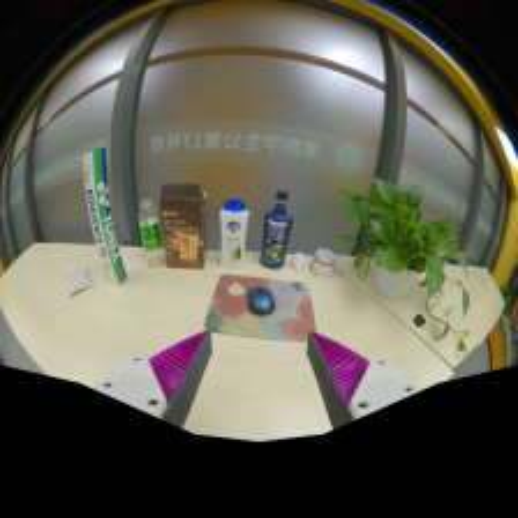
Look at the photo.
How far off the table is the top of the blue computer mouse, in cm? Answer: 3.9 centimetres.
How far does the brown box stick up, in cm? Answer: 24.3 centimetres.
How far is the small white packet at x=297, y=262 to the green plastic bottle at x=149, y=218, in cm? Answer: 46.4 centimetres.
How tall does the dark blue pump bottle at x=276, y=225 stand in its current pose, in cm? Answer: 19.1 centimetres.
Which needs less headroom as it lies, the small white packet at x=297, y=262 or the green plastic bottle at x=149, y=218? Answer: The small white packet.
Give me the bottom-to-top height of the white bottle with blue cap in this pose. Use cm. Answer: 19.7 centimetres.
